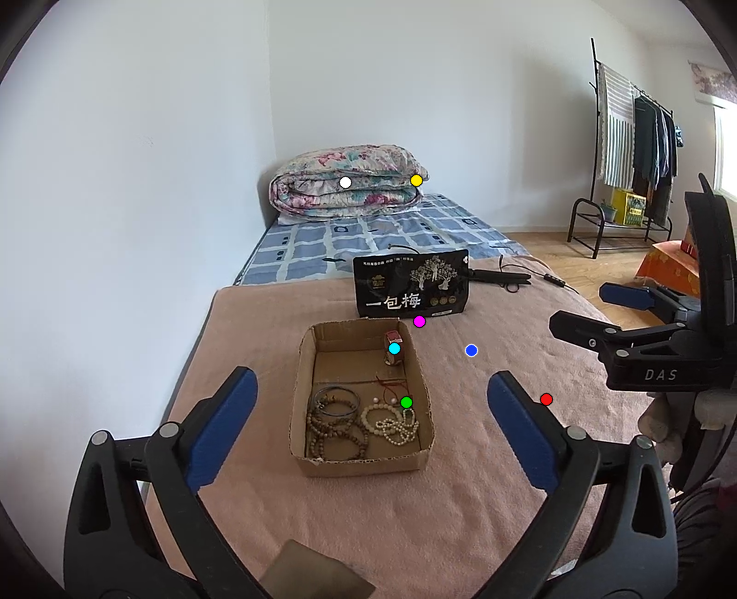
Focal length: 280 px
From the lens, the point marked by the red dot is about thirty-eight centimetres away.
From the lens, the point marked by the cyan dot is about forty-four centimetres away.
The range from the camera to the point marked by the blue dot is fifty centimetres.
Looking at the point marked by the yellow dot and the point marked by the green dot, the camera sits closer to the point marked by the green dot.
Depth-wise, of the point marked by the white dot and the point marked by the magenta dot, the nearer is the point marked by the magenta dot.
